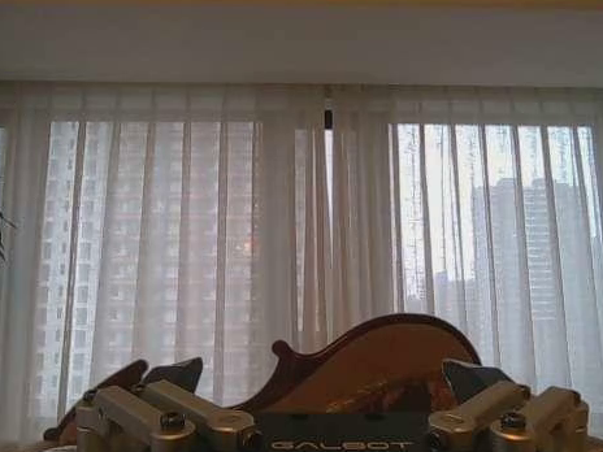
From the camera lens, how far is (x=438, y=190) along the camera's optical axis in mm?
2830

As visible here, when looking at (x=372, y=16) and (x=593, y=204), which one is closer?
(x=372, y=16)

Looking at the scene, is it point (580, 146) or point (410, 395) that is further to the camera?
point (580, 146)

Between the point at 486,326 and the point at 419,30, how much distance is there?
151.6 centimetres

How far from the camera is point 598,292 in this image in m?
2.712

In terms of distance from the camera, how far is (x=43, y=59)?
7.964 ft

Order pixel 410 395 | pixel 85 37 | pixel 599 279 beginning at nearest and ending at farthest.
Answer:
pixel 410 395 < pixel 85 37 < pixel 599 279

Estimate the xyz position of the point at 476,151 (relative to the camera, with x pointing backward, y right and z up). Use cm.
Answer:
(-288.5, 98.3, 41.8)

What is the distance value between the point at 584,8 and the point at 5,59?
2521mm

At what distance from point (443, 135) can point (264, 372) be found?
5.366ft

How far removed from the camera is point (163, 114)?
2.843 metres

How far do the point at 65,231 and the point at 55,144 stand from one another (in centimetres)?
49.8

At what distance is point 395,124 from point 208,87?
3.518 ft

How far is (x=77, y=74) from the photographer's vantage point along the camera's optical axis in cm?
258.2

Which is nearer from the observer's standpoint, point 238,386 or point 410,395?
point 410,395

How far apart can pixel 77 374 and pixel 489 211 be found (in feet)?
7.661

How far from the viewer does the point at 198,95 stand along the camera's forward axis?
9.436ft

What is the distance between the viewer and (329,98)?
293.2cm

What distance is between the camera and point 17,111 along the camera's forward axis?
9.294 feet

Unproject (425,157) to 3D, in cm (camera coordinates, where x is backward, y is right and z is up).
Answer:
(-287.1, 69.4, 37.9)

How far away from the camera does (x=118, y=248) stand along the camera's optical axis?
105.01 inches

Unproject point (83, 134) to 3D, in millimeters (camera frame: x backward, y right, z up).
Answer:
(-2805, -1194, 501)

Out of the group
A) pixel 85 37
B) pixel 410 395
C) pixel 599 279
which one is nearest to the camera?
pixel 410 395
